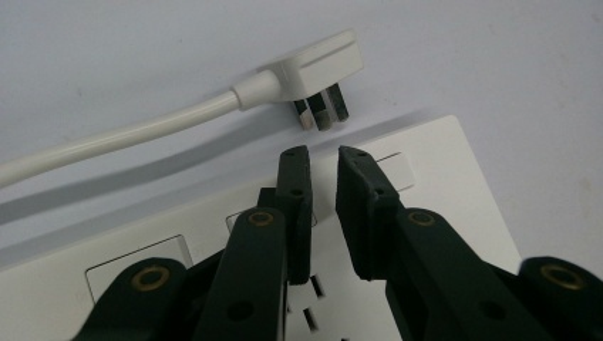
Query: depth from camera for the power strip at (451, 179)
If something is missing from the image, reply "N/A".
Result: Around 12.9 centimeters.
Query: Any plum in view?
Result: No.
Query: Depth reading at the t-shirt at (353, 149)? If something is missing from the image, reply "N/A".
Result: N/A
